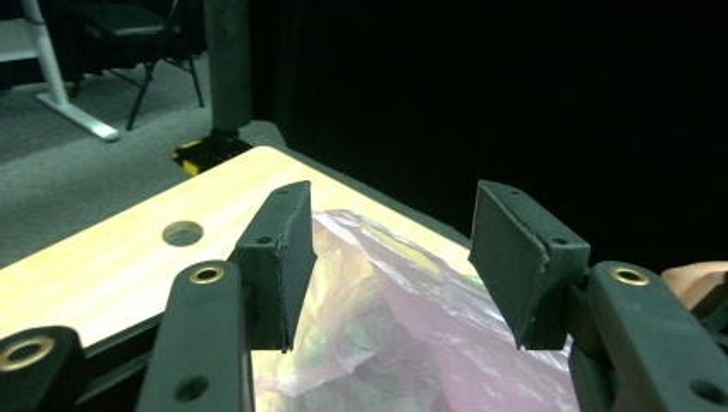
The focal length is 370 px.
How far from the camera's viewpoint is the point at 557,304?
7.8cm

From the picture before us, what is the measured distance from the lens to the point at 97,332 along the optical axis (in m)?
0.36

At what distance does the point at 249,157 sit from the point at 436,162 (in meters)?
0.77

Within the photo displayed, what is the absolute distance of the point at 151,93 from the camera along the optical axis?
6.774ft

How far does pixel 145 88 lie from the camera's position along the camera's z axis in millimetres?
1787

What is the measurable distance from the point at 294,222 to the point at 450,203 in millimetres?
1286

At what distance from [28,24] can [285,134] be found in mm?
1147

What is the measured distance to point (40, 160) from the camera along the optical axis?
1.47 metres

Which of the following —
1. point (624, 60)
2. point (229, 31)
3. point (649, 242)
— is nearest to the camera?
point (624, 60)

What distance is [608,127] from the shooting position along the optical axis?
0.97 metres

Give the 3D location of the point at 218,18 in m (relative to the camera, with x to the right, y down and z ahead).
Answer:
(-0.519, -0.673, 1.321)

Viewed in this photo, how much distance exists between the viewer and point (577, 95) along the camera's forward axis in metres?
0.97

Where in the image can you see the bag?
(387, 316)

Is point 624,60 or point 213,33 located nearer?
point 624,60

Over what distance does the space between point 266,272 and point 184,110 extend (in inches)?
86.43

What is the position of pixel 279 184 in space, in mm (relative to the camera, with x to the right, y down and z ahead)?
(-137, -35, 601)

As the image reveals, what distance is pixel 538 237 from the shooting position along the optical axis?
0.260ft

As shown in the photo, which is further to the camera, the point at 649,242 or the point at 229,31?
the point at 229,31
